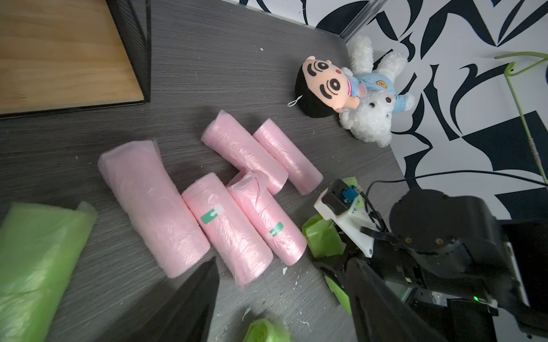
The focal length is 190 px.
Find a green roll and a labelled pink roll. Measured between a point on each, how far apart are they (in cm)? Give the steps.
Green roll: at (263, 331), depth ≈ 22.8 cm
Labelled pink roll: at (137, 179), depth ≈ 19.6 cm
Offset in the image plane ≈ 21.4 cm
Depth offset = 22.8 - 19.6 = 3.2 cm
Total distance = sqrt(offset in the image plane^2 + depth offset^2) = sqrt(21.4^2 + 3.2^2) = 21.6 cm
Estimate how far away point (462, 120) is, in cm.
53.1
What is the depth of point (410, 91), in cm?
61.2
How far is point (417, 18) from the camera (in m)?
0.57
